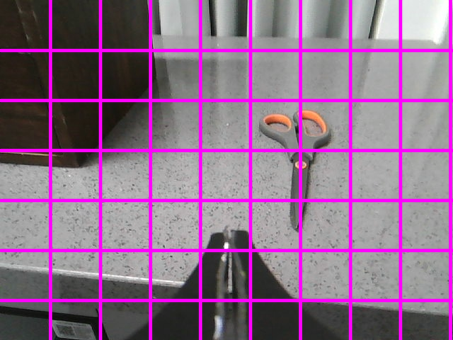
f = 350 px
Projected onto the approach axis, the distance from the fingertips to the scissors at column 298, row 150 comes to 24.0 cm.
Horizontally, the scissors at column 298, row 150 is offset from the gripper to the right.
